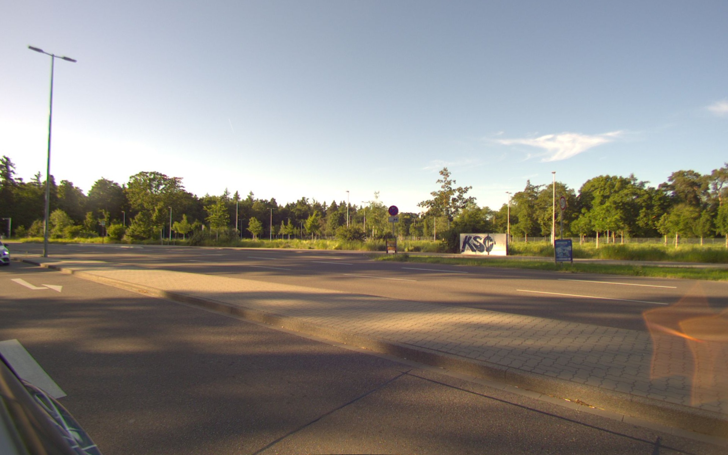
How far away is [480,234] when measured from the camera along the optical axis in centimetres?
2549

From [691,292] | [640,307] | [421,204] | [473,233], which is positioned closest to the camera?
[640,307]

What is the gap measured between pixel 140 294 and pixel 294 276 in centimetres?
509

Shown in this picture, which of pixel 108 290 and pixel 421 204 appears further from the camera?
pixel 421 204

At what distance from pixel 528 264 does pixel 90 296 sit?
54.1 ft

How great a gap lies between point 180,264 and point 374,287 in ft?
42.2

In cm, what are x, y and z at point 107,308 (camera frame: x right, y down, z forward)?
(-502, 160, 757)

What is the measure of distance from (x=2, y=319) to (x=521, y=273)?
1468cm

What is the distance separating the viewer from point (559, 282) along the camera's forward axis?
36.5 feet

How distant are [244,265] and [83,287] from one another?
755 centimetres

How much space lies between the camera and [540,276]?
13102mm

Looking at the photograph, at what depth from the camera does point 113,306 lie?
7838mm

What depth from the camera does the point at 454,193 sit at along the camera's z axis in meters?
29.3

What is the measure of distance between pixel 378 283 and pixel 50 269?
589 inches

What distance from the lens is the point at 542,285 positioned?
33.7 feet

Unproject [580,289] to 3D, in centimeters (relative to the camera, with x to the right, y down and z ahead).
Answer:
(562, 156, 957)

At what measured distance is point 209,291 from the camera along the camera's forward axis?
867cm

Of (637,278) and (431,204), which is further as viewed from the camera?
(431,204)

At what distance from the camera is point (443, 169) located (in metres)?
28.7

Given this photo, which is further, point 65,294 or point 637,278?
point 637,278

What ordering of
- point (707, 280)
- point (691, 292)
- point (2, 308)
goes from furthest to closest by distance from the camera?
point (707, 280) → point (691, 292) → point (2, 308)

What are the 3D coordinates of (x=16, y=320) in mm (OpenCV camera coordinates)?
(-5996, 1609, 6646)

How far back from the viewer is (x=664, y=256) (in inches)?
795
